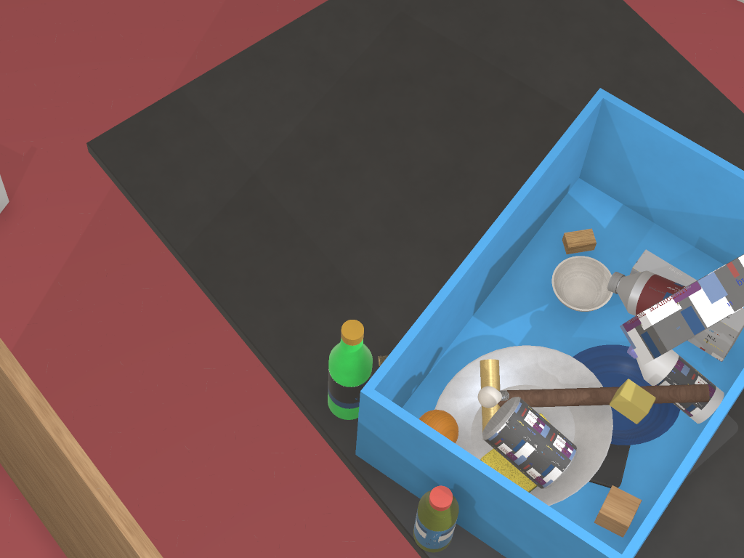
* **the bowl at (582, 283) distance from viewpoint:** 2.25 meters.
* **distance camera to the spot at pixel (661, 376):** 2.07 meters.
* **which farther the spot at pixel (54, 107) or the bulb at (491, 397):** The spot at pixel (54, 107).
* **the bottle at (436, 519) distance from viewpoint:** 1.95 meters.
